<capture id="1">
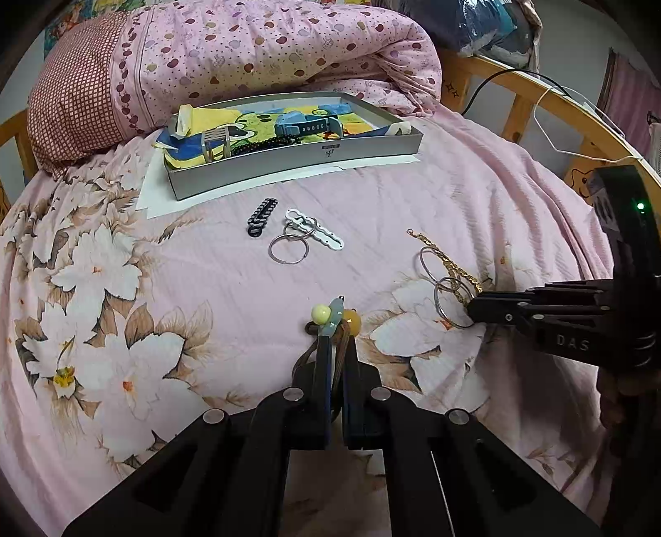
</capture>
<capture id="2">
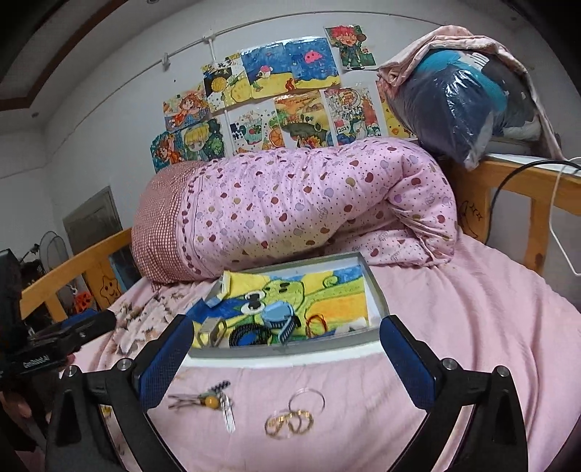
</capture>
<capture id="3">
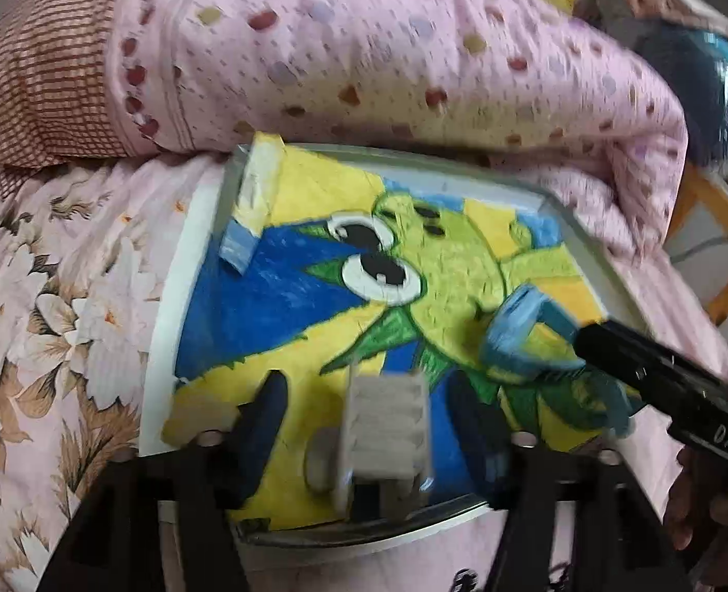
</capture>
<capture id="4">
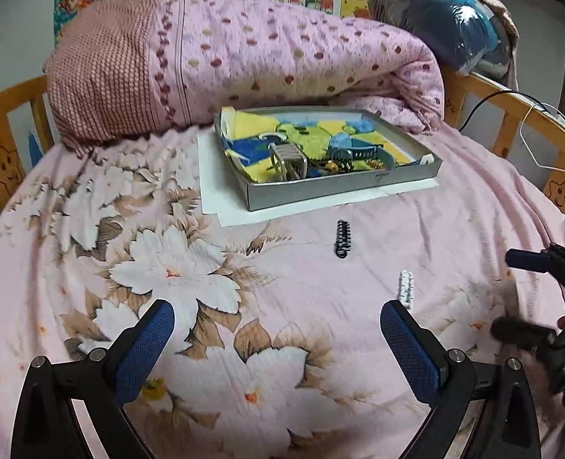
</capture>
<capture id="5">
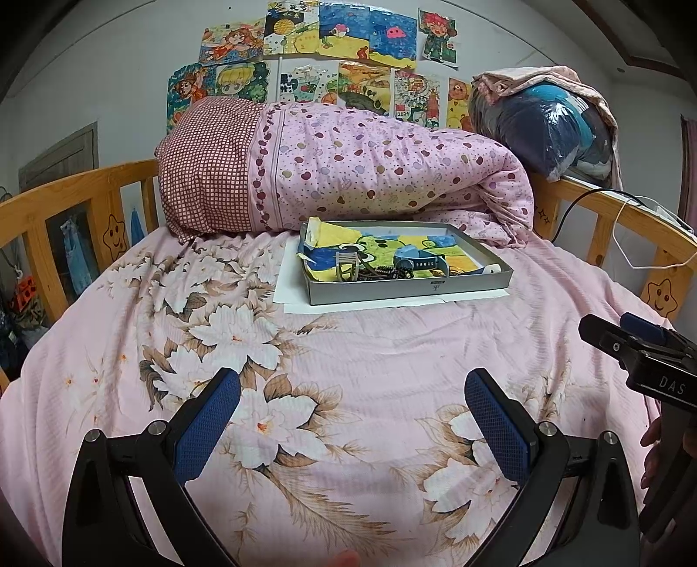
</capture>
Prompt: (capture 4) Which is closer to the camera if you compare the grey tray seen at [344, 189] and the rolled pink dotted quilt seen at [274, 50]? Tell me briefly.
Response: The grey tray is closer.

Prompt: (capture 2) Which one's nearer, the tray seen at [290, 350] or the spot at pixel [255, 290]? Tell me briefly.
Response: The tray seen at [290, 350], it seems.

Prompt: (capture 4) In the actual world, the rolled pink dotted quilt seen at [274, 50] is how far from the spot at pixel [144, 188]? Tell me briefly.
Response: About 0.324 metres apart.

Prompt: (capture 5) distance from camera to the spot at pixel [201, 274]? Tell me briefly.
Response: Roughly 0.405 metres from the viewpoint.

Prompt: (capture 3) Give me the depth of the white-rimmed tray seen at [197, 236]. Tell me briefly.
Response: It's about 0.195 metres away.

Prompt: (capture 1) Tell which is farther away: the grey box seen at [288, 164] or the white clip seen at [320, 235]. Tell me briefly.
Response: The grey box is farther.

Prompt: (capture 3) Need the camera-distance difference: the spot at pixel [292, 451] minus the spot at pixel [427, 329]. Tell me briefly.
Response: Looks like -0.062 metres.

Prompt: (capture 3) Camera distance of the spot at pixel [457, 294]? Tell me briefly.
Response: 0.217 metres.

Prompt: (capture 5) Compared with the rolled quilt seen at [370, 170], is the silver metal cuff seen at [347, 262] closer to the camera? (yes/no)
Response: Yes.

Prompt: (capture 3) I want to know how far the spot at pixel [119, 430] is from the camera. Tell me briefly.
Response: Somewhere near 0.107 metres.

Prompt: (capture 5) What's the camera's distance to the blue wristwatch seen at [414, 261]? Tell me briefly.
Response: It's 0.404 metres away.

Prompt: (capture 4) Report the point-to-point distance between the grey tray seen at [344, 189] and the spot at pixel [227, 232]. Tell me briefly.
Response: I'd say 0.156 metres.

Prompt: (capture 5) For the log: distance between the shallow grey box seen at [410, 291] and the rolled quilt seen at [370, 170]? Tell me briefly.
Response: approx 0.281 metres

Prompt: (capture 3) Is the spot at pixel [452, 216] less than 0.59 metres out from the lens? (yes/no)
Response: Yes.

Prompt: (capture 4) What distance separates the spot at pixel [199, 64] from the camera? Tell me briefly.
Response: Around 0.339 metres.

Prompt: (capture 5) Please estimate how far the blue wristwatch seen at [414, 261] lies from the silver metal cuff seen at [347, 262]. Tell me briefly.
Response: The distance is about 0.112 metres.

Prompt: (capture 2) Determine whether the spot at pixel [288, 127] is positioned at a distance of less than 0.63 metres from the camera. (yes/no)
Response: No.

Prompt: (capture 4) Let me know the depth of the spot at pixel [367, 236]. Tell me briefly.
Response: It's about 0.255 metres away.

